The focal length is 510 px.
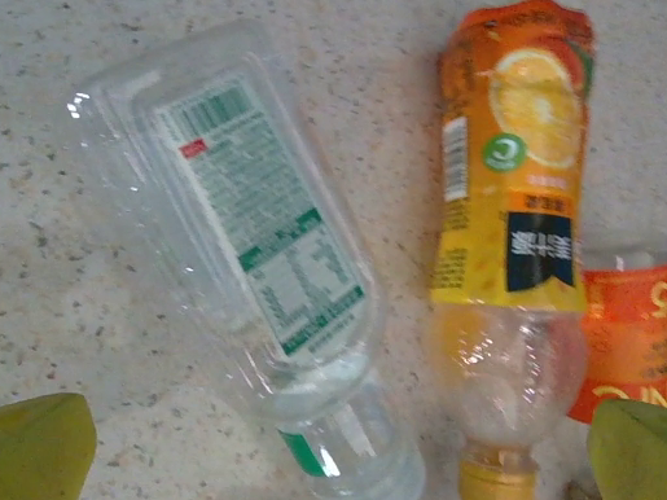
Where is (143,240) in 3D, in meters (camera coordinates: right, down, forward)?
(-0.065, -0.003, 0.171)

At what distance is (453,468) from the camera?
24.1 cm

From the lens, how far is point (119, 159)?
0.117m

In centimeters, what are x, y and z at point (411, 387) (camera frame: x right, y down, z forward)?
(3.5, 6.2, 22.9)

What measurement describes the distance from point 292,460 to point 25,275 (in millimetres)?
117

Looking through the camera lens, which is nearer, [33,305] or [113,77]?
[113,77]

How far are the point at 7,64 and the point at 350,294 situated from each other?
0.126 m

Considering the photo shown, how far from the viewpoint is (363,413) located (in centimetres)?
16.7

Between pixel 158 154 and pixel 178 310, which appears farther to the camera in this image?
pixel 178 310

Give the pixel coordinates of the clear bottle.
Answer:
(262, 266)

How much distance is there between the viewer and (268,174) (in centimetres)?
12.9

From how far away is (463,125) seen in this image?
206mm

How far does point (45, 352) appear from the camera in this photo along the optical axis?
6.15 inches

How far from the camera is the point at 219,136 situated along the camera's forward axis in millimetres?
122

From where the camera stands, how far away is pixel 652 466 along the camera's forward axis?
75mm

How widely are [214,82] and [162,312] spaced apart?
0.087 meters

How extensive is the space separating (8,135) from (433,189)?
170mm

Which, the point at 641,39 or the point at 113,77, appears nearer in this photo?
the point at 113,77
